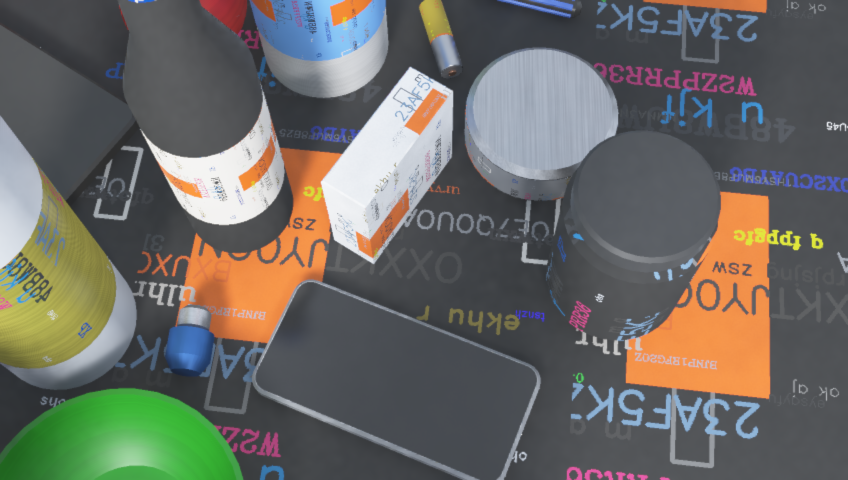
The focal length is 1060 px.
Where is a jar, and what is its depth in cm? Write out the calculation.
Location: (632, 234)
Opposite edges: (558, 217), (706, 254)
Size in the image = √((706 - 558)² + (254 - 217)²) = 153 px
Real size ≈ 7.0 cm
Depth = focal length · real size / size in the image = 1060 · 7.0 / 153 = 48.5 cm
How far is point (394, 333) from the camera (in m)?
0.568
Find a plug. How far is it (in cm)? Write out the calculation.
Location: (190, 342)
Opposite edges: (185, 375), (196, 305)
Size in the image = √((196 - 185)² + (375 - 305)²) = 71 px
Real size ≈ 3.7 cm
Depth = focal length · real size / size in the image = 1060 · 3.7 / 71 = 55.2 cm
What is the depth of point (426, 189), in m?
0.607
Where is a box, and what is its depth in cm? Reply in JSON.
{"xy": [390, 165], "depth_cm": 53.3}
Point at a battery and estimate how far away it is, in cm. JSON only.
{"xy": [441, 38], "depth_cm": 63.4}
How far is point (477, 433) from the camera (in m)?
0.546
